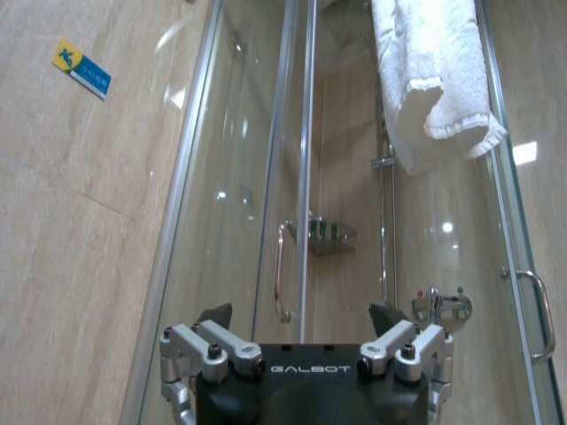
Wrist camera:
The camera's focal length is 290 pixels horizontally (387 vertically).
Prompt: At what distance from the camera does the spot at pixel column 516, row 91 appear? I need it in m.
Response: around 1.148 m

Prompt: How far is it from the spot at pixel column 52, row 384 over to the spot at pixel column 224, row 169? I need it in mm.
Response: around 540 mm

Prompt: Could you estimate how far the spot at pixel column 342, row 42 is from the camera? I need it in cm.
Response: around 128.9 cm

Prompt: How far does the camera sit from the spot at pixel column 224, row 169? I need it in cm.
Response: around 84.9 cm

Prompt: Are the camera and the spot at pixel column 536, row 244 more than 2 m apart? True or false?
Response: false

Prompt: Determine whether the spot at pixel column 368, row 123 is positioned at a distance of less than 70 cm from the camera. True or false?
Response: false

